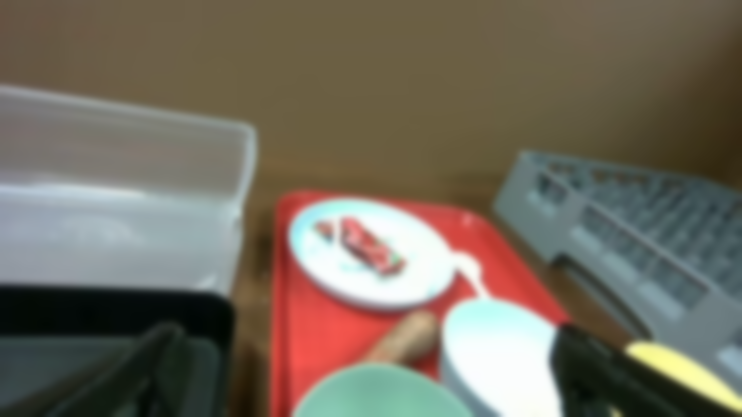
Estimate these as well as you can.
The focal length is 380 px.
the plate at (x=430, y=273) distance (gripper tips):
32.3 centimeters
